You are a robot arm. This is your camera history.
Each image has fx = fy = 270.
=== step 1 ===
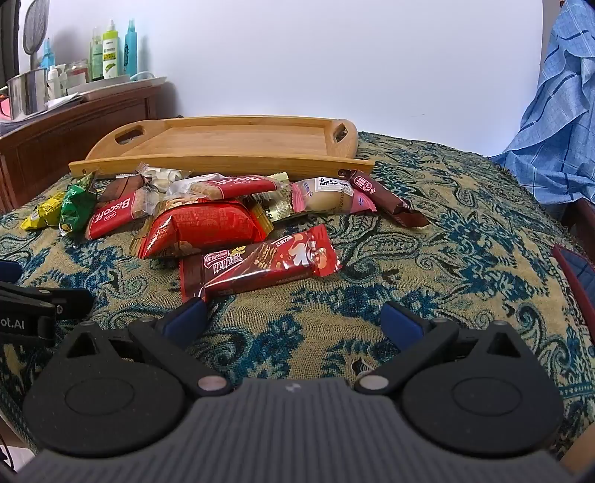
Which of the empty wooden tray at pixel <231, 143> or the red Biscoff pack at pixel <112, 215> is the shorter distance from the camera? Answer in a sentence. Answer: The red Biscoff pack is nearer the lens.
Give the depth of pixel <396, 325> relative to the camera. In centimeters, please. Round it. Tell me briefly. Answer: Somewhere near 11 cm.
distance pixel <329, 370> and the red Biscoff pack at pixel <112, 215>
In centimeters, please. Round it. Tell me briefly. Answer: ~19 cm
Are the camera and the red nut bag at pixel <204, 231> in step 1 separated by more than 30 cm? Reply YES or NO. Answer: NO
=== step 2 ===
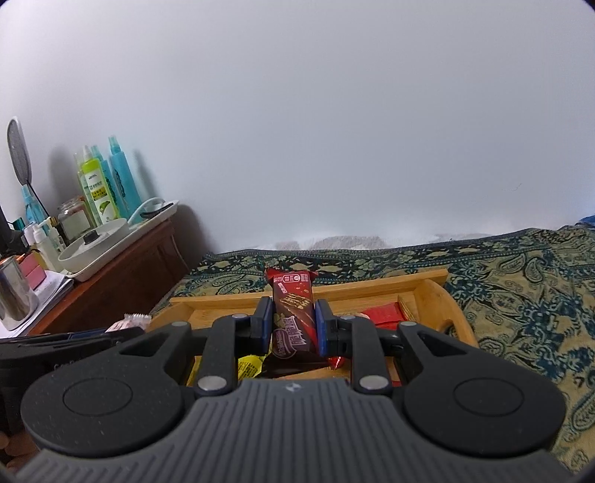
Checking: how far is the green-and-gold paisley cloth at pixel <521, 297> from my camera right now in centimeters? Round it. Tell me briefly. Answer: About 23 cm from the camera.
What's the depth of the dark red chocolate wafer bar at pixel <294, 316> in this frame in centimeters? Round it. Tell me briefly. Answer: About 14 cm from the camera.
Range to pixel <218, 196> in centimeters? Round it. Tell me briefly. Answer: Close to 55 cm.
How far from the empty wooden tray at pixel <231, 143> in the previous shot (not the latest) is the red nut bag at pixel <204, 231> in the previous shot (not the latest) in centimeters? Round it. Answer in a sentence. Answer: They're about 23 cm apart.
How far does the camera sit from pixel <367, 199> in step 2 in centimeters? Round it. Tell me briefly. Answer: 47 cm or so.
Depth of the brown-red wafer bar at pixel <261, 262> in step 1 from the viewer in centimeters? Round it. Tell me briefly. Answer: Estimated at 16 cm.
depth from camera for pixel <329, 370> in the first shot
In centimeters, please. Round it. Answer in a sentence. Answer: It's 12 cm away.
